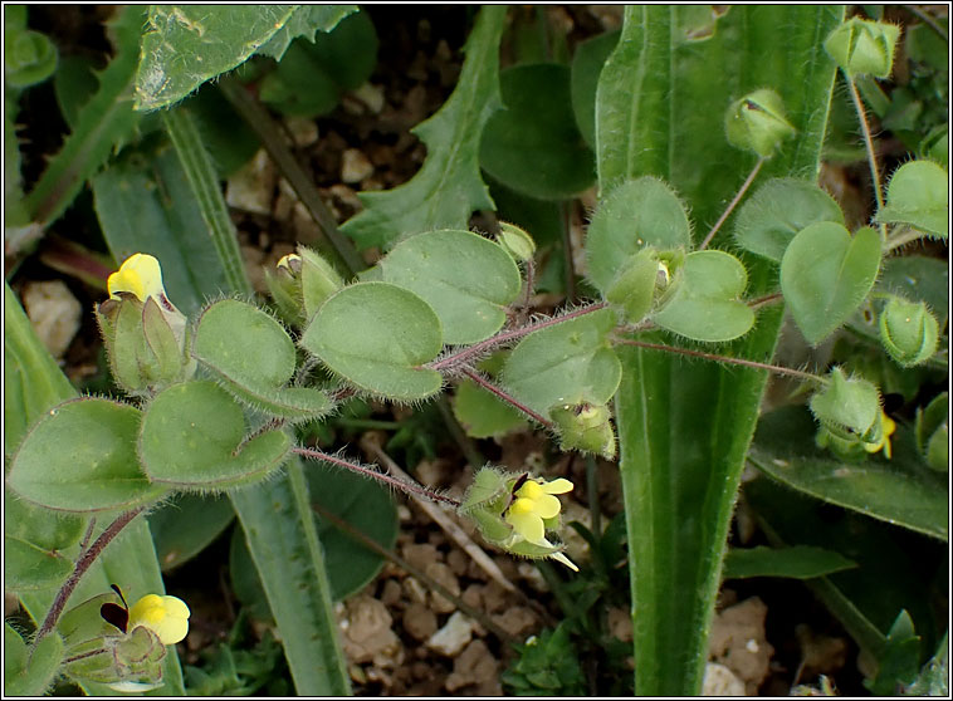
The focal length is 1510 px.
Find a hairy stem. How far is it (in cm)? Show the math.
Position in the image: (726, 358)
Edges: (617, 338), (826, 381)
Span in pixels = √((826 − 617)² + (381 − 338)²) = 213 px
Actual span ≈ 2.4 cm
Distance from the camera = focal length × actual span ÷ span in pixels = 1510 × 2.4 ÷ 213 = 17.0 cm
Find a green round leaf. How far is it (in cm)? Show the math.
Position in the image: (83, 459)
Edges: (10, 464), (135, 456)
Span in pixels = √((135 − 10)² + (464 − 456)²) = 125 px
Actual span ≈ 1.2 cm
Distance from the camera = focal length × actual span ÷ span in pixels = 1510 × 1.2 ÷ 125 = 14.5 cm
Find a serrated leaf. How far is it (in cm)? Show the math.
Position in the image: (446, 153)
Edges: (389, 246), (504, 8)
Span in pixels = √((504 − 389)² + (246 − 8)²) = 264 px
Actual span ≈ 3.7 cm
Distance from the camera = focal length × actual span ÷ span in pixels = 1510 × 3.7 ÷ 264 = 21.2 cm
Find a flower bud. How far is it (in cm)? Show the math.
Position in the image: (143, 329)
Edges: (128, 258), (156, 390)
Span in pixels = √((156 − 128)² + (390 − 258)²) = 135 px
Actual span ≈ 1.3 cm
Distance from the camera = focal length × actual span ÷ span in pixels = 1510 × 1.3 ÷ 135 = 14.5 cm
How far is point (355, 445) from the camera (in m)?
0.23
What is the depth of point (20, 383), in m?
0.20
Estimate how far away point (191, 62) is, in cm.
18.2
